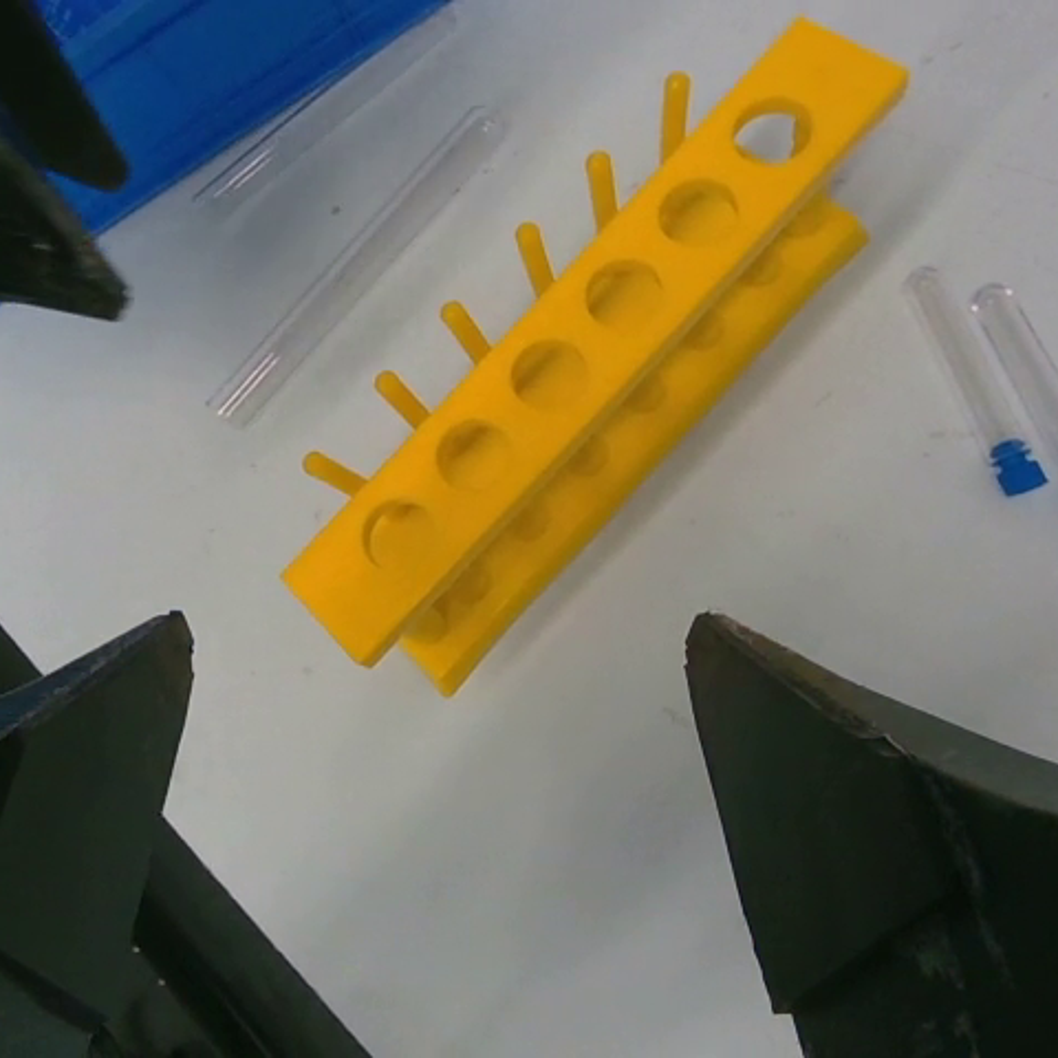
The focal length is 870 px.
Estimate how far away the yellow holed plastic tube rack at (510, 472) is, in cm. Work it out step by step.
True size ≈ 22.8 cm
Edges: (329, 629), (860, 49)
Size in the image = √((860 − 329)² + (629 − 49)²) = 786 px
Depth = focal length × true size ÷ size in the image = 870 × 22.8 ÷ 786 = 25.2 cm
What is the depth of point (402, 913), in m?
0.32
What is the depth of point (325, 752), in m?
0.34
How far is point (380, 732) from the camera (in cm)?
33.6
